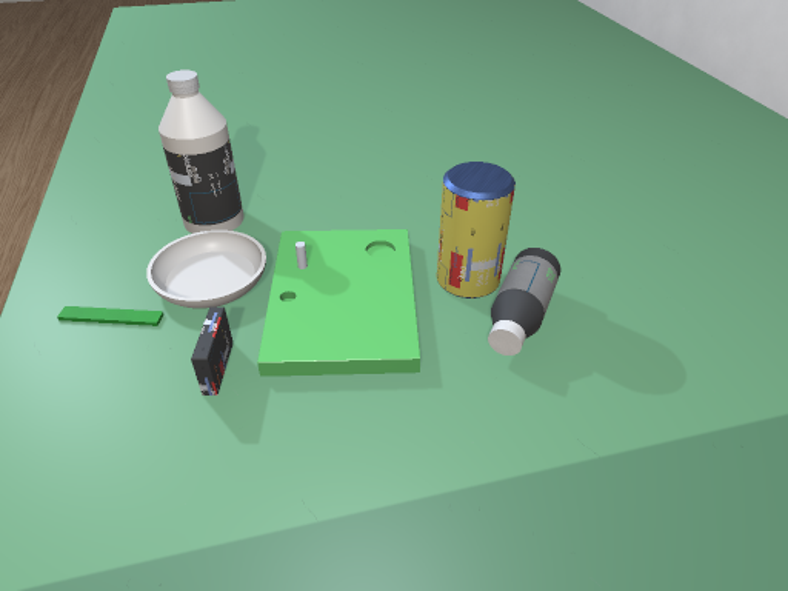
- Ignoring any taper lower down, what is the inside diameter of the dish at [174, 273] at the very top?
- 4 inches.
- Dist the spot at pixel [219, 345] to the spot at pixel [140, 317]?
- 5 inches.
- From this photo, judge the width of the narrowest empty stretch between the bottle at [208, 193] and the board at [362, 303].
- 3 inches.
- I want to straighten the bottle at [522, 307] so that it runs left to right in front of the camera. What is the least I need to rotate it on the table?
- 66°.
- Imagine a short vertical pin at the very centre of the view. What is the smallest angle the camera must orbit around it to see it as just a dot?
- 49°.
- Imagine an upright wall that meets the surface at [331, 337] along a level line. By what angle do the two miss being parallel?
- 90°.
